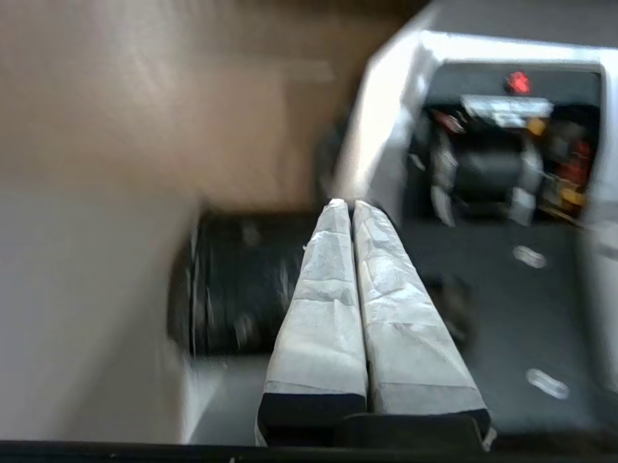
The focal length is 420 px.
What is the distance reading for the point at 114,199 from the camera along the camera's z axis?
0.883 m

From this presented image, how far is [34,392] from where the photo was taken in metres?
0.818

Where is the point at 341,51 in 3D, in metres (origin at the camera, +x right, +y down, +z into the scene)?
(0.064, -0.355, 0.826)

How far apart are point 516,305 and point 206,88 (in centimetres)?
72.8

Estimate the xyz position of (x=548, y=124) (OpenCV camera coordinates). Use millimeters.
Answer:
(383, -171, 664)

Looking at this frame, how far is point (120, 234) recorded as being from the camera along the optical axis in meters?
0.886

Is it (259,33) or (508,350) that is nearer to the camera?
(508,350)

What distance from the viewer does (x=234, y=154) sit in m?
0.886

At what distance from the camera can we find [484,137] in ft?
2.210

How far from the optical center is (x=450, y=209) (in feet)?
2.322

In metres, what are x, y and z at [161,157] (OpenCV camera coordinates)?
(-0.310, -0.156, 0.883)

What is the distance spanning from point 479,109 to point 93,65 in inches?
28.06

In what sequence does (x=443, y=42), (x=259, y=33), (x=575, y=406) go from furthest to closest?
(x=259, y=33), (x=443, y=42), (x=575, y=406)

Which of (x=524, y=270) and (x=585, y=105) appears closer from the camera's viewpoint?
(x=524, y=270)

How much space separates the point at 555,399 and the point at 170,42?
2.726 ft

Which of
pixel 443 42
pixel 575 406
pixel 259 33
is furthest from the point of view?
pixel 259 33

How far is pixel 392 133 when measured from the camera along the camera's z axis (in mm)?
636

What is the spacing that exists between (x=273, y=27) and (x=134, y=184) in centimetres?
42.9

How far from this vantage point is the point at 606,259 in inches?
12.19

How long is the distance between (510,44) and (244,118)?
0.499 metres

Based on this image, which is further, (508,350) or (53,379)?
(53,379)

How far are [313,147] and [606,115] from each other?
20.25 inches

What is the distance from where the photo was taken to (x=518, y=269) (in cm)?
30.3
